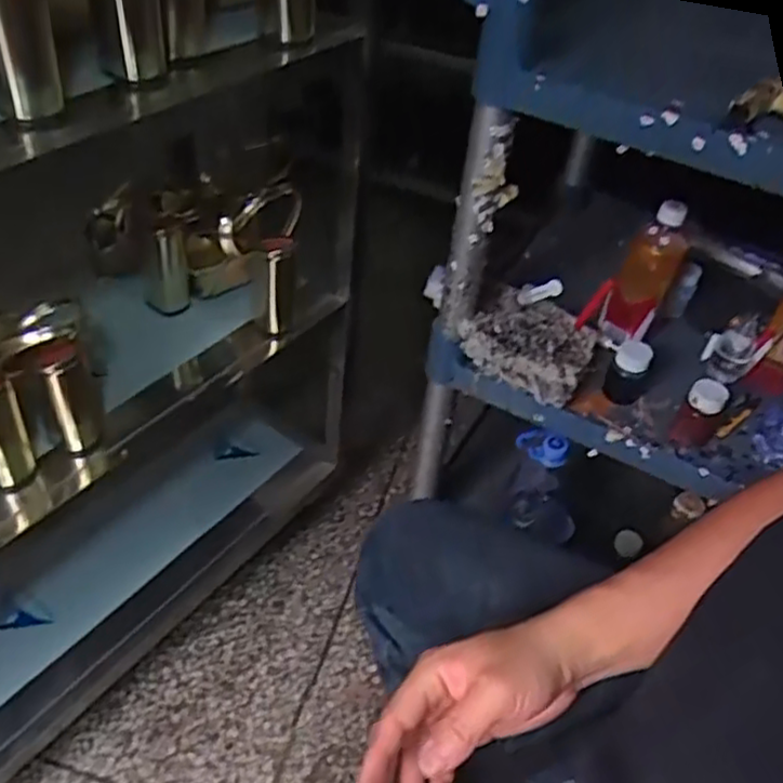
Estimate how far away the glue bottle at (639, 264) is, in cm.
89.7
